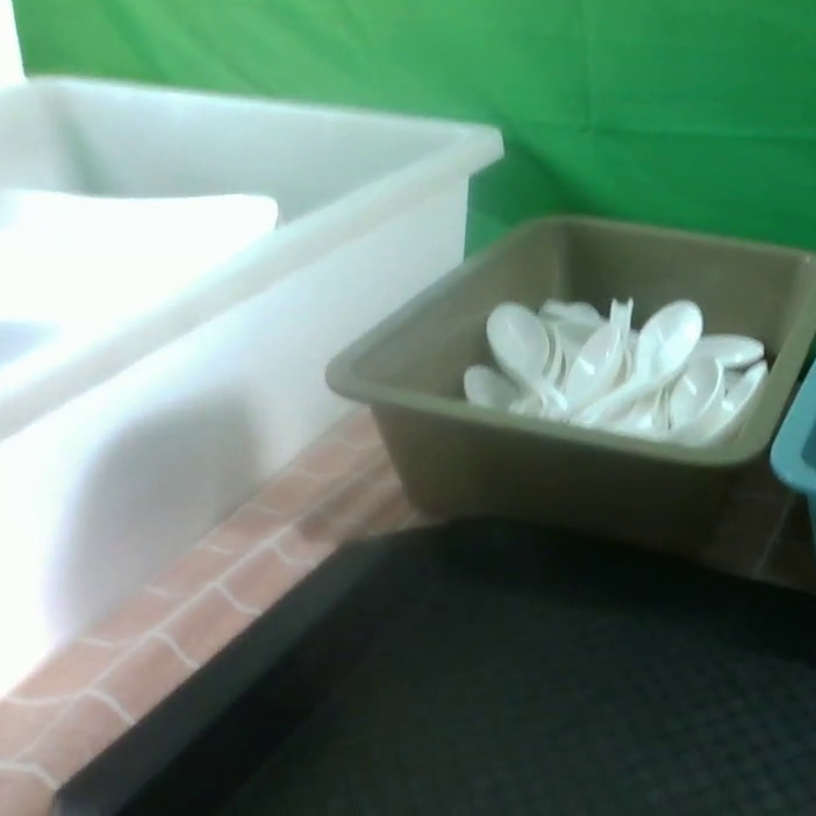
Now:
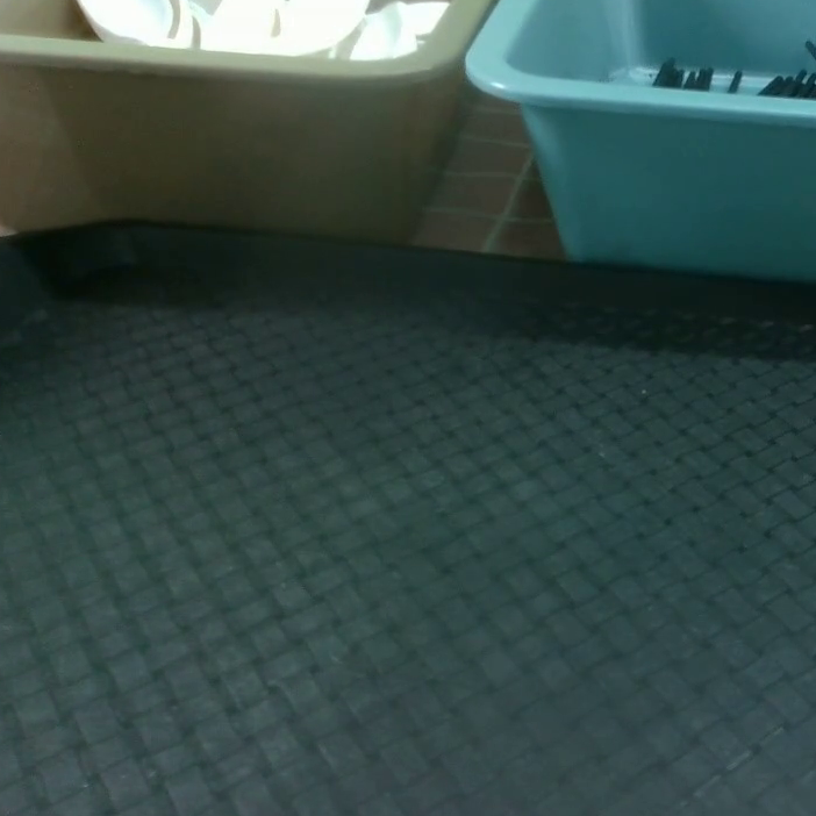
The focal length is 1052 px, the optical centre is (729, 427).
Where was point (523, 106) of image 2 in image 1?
[809, 495]
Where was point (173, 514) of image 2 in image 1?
[521, 777]
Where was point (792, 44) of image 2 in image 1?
out of view
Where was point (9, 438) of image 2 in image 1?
[415, 693]
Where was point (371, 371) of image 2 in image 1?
[666, 673]
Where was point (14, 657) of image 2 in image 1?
out of view
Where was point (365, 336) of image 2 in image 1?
[663, 640]
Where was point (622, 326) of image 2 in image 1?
out of view
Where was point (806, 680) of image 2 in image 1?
out of view
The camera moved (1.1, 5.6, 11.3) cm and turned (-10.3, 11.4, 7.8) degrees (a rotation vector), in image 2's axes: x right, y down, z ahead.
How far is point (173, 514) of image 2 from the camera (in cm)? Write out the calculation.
Same point in image 1: (521, 777)
Lens distortion: small
Corrected for the turn = (521, 777) rotated by (10.3, -11.4, -7.8) degrees = (345, 629)
Disparity in x = 345 - 173 = 172 px
Pixels from centre = 345 - 729 = -384 px
Depth = (focal length * move right - pixels from centre * move ahead) / disparity = (1052 * 1.1 - (-384) * 11.3) / 172 = (1157.2 - (-4339.2)) / 172 = 5496.4 / 172 = 32.0 cm
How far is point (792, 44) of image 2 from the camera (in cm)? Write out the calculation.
Same point in image 1: out of view, so can't triangulate
Depth by eye: about 61.9 cm
